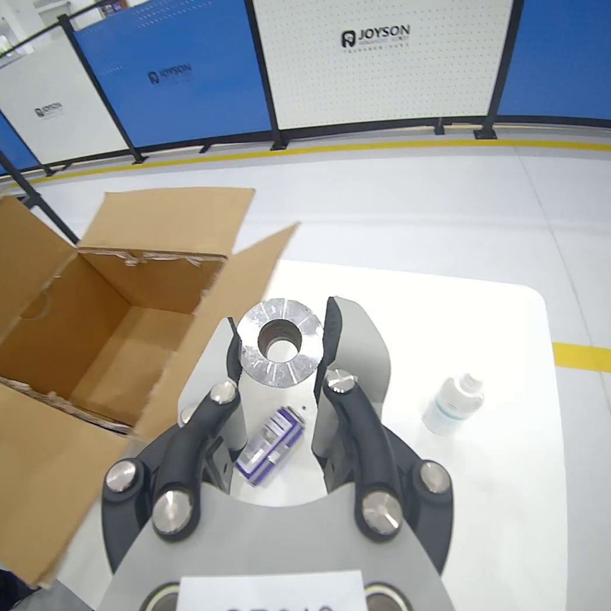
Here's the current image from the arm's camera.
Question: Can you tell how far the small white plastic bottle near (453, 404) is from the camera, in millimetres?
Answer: 281 millimetres

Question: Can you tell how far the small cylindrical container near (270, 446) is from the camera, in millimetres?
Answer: 330 millimetres

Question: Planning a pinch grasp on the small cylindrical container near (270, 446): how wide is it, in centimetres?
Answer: 4.4 centimetres

